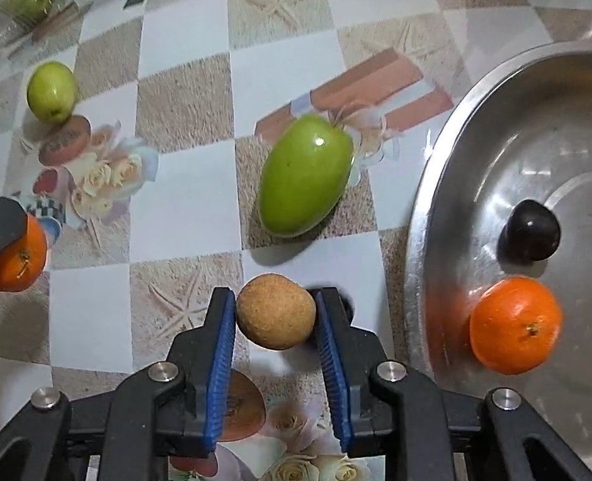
Verify: the spot at pixel (232, 140) has smaller depth from the camera than the spot at pixel (299, 463). no
Verify: the spot at pixel (153, 78) has smaller depth from the camera than the spot at pixel (478, 272). no
Verify: the spot at pixel (545, 224) has smaller depth from the camera than the spot at pixel (144, 43). yes
Depth estimate for the spot at pixel (286, 98), please. About 20.2 cm.
